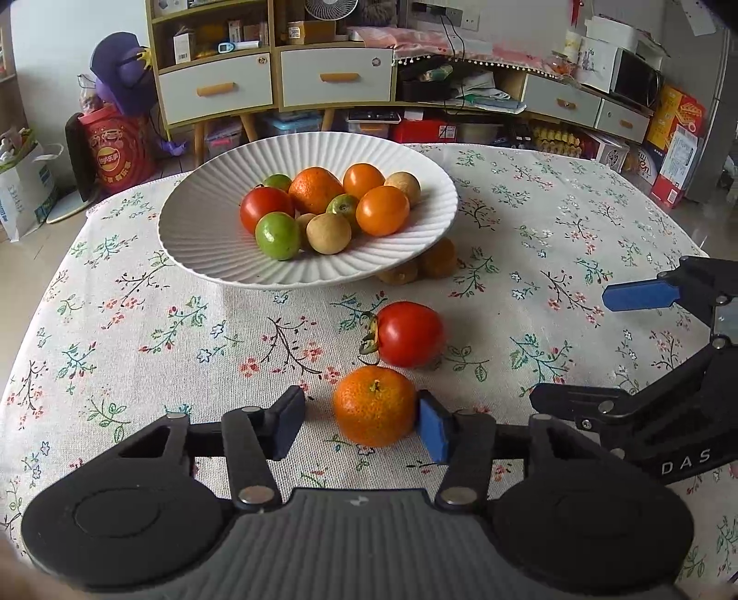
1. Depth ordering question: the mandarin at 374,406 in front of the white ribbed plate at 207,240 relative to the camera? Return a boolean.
True
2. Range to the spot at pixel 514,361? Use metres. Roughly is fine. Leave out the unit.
0.18
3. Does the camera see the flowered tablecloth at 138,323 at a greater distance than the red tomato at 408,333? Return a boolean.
True
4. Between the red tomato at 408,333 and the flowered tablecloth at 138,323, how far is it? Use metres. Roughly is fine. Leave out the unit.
0.17
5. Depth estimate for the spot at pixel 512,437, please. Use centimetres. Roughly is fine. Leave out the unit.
9
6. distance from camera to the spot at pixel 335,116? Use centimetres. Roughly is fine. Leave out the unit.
107
